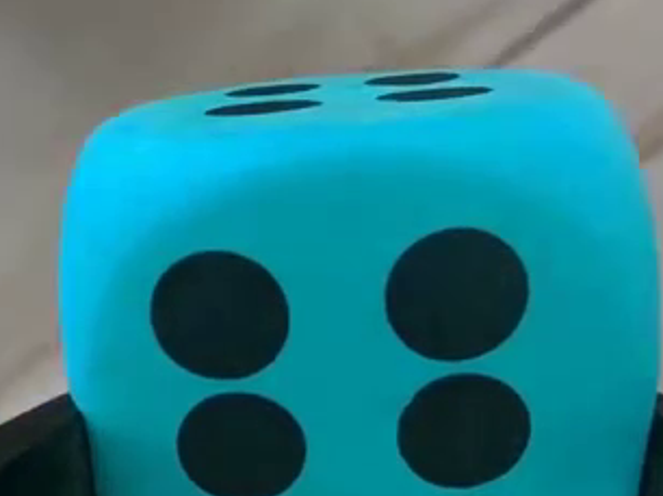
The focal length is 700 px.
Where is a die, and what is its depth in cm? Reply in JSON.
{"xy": [362, 252], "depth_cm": 8.3}
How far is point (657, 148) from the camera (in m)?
0.186
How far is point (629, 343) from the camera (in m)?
0.086
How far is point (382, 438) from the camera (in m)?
0.091
